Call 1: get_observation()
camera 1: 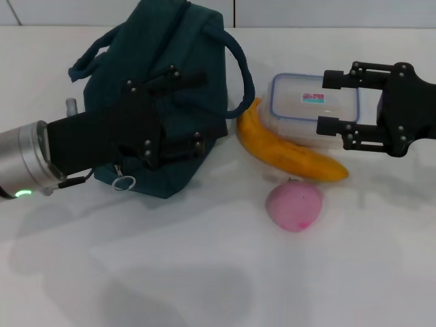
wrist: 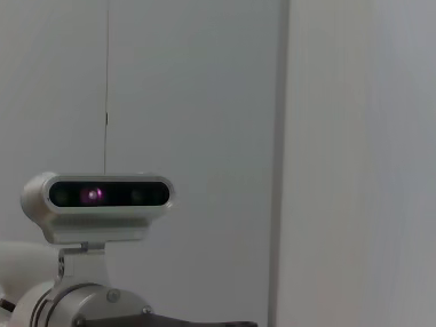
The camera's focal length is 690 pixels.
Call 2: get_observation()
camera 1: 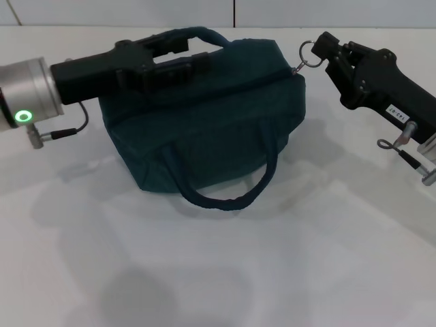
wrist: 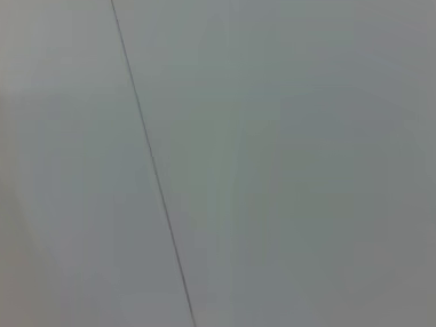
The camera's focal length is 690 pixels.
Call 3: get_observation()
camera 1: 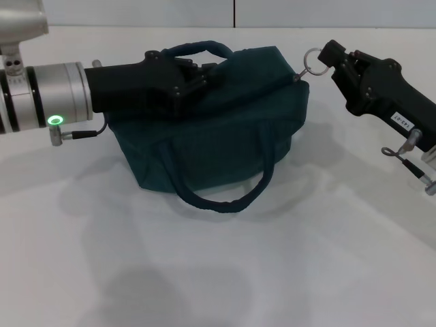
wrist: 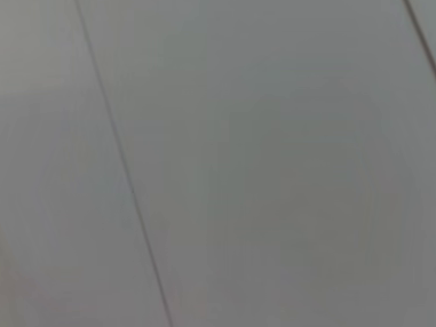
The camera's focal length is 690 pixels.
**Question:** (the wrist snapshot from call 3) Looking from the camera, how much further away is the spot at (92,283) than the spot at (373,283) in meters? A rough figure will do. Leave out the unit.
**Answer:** 0.3

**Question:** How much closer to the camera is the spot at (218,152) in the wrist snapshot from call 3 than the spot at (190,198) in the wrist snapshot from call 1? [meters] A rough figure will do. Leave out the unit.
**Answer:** 0.8

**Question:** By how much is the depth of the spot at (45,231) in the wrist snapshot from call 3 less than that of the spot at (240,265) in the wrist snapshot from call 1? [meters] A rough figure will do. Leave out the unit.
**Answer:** 0.6

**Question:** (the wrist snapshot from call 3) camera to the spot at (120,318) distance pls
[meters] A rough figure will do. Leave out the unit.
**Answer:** 0.8

